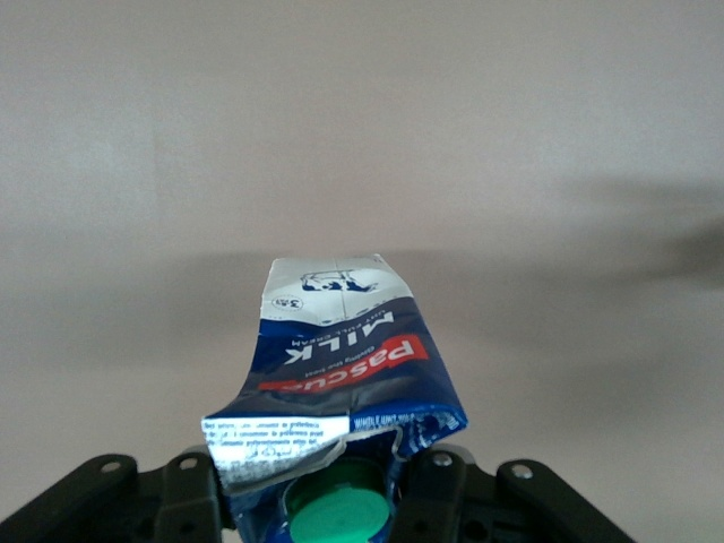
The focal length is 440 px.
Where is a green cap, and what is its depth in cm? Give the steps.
Location: (335, 503)
Edges: (287, 512), (383, 495)
Span in pixels = sqrt((383 - 287)^2 + (512 - 495)^2) = 97 px
Physical span ≈ 2.4 cm
Depth = focal length * physical span / span in pixels = 440 * 2.4 / 97 = 10.9 cm
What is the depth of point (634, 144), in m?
0.465
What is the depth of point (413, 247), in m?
0.466
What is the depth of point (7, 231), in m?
0.427
